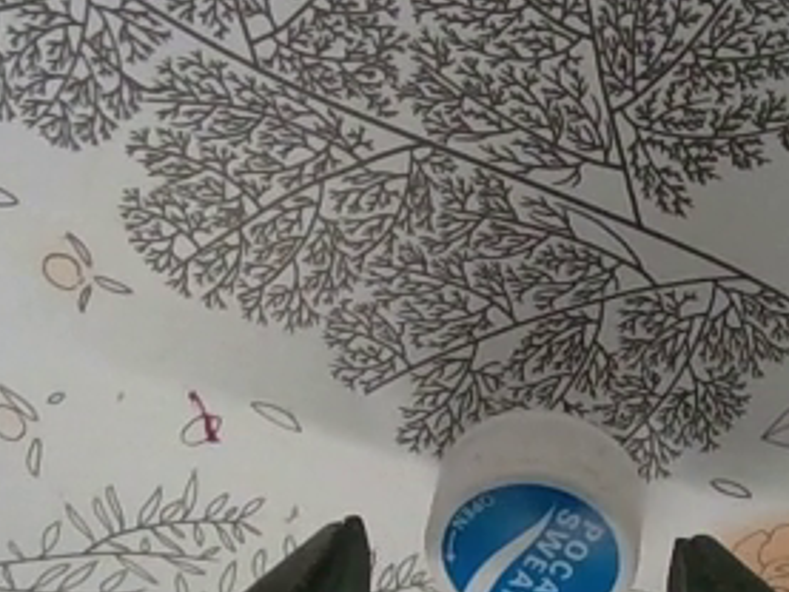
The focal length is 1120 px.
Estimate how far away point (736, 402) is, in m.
0.155
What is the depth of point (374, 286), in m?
0.152
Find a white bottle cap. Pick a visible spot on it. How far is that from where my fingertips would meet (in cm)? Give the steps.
Where the fingertips would meet: at (516, 552), depth ≈ 14.9 cm
White bottle cap: at (539, 496), depth ≈ 14.7 cm
Forward = object depth − fingertip depth = 14.7 − 14.9 = -0.2 cm
Right of the fingertips ≈ 0.3 cm
Down from the fingertips ≈ -0.8 cm
Distance = √(forward² + right² + down²) = √((-0.2)² + 0.3² + (-0.8)²) = 0.9 cm
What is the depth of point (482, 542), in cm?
15.1
